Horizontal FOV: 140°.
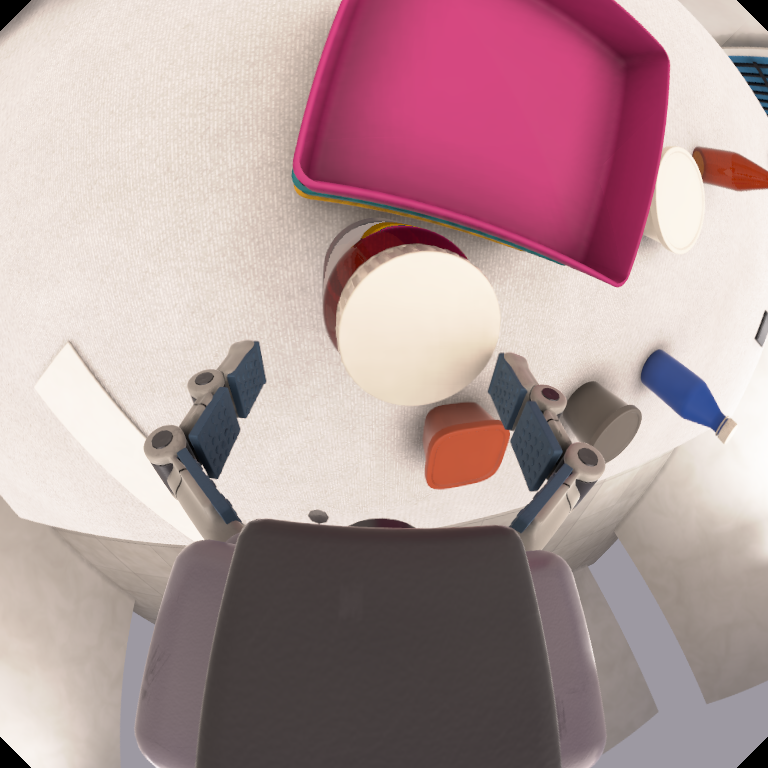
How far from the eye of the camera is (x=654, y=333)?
34.3 cm

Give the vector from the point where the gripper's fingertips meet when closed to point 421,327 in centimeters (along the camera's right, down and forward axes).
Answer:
(1.8, -1.4, -1.5)

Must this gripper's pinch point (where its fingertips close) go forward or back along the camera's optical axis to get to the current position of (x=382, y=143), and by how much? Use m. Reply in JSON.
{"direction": "back", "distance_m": 0.019}

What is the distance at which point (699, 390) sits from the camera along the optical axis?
27.5 cm

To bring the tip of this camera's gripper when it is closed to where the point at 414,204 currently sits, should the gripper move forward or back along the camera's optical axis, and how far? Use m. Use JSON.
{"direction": "back", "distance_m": 0.036}

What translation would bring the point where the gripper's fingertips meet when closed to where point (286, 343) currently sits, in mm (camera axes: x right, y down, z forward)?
(-84, -27, 127)

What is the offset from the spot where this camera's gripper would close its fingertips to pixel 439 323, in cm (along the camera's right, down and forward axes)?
(2.5, -1.6, -1.4)

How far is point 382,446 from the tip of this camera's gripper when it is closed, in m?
0.228

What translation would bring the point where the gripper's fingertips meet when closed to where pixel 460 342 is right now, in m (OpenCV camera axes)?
(0.035, -0.009, -0.008)

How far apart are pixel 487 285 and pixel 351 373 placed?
0.221 feet

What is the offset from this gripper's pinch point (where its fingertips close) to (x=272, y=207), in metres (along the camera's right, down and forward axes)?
(-0.083, -0.126, 0.063)

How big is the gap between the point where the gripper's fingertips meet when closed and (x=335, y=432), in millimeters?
206

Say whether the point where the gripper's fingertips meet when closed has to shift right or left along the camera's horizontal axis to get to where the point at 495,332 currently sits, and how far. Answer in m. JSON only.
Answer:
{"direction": "right", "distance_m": 0.052}

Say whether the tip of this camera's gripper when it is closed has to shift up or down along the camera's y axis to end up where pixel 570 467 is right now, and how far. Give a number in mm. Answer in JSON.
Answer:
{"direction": "down", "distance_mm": 34}

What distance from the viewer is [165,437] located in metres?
0.079

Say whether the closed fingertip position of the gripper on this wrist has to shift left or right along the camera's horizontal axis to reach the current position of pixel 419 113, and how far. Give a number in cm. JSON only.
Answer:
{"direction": "right", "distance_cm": 2.0}

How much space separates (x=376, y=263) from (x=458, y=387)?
0.069 metres

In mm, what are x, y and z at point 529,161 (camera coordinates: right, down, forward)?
(81, -125, 132)

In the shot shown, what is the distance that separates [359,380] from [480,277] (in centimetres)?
6.6

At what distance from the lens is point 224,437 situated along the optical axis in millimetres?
102
